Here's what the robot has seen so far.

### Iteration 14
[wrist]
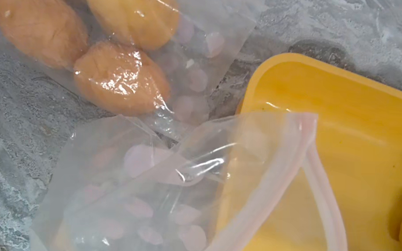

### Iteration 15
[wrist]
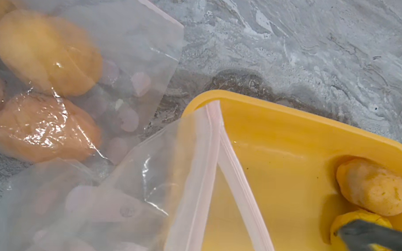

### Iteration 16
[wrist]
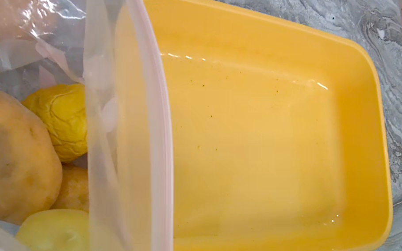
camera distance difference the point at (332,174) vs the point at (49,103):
224 millimeters.
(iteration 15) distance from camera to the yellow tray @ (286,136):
386 millimeters.
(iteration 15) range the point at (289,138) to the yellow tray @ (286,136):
6 millimeters.
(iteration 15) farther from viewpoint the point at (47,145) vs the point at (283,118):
The point at (283,118).
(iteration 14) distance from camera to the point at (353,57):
408 millimeters.
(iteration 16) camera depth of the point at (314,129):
441 millimeters.
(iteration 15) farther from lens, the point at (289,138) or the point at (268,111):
The point at (289,138).
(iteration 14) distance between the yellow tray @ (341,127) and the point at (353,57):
90 millimeters.
